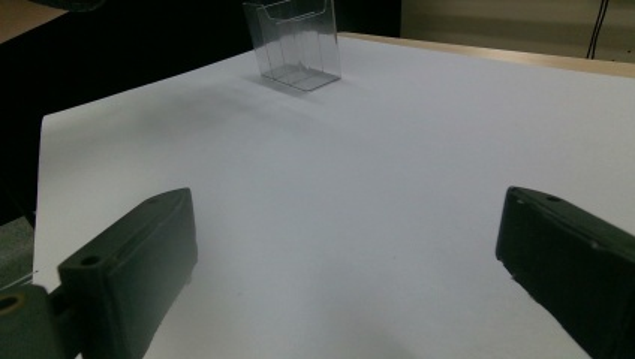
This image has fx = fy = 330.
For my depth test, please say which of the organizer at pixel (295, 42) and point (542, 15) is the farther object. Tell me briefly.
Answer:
Point (542, 15) is the farther one.
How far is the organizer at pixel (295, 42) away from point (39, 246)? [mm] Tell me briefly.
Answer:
About 307 millimeters.
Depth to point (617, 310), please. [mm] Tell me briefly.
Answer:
Somewhere near 60 millimeters.
